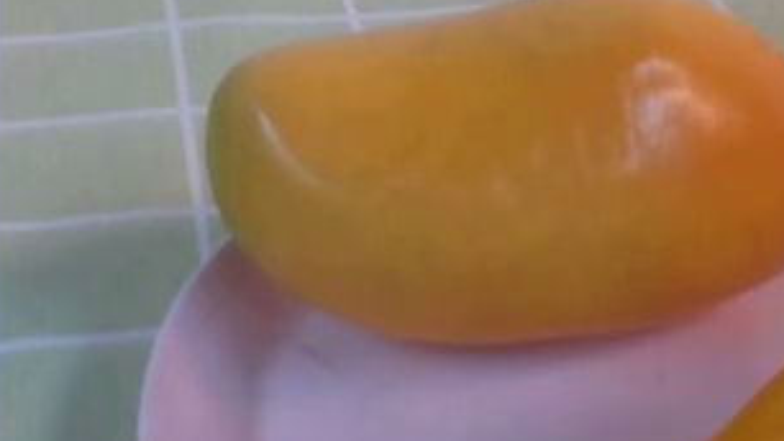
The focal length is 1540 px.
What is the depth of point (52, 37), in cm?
40.4
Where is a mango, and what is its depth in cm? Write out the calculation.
Location: (595, 157)
Edge pixels: (486, 7), (552, 336)
Size in pixels = √((552 − 486)² + (336 − 7)²) = 336 px
Actual size ≈ 6.2 cm
Distance = focal length × actual size ÷ size in pixels = 1540 × 6.2 ÷ 336 = 28.4 cm
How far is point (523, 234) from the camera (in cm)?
26.8
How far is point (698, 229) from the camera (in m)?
0.272
